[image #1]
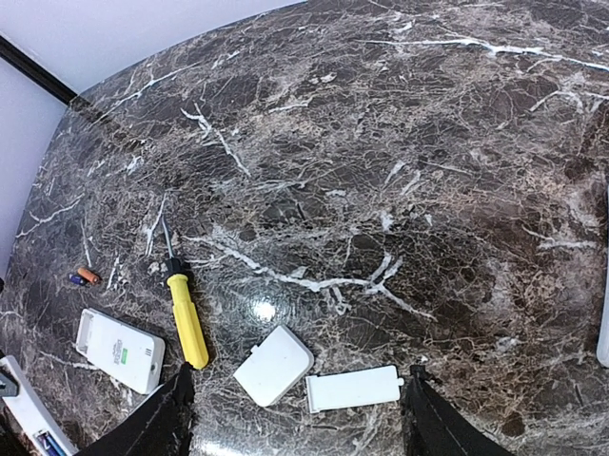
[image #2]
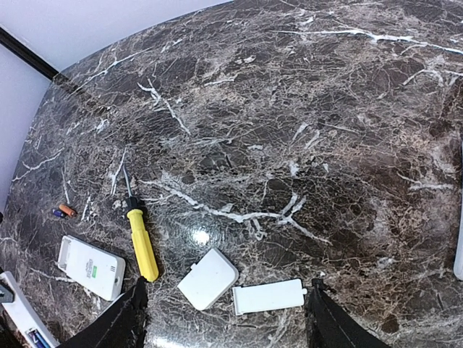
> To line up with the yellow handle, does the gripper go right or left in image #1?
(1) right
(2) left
2
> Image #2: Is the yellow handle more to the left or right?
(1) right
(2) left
2
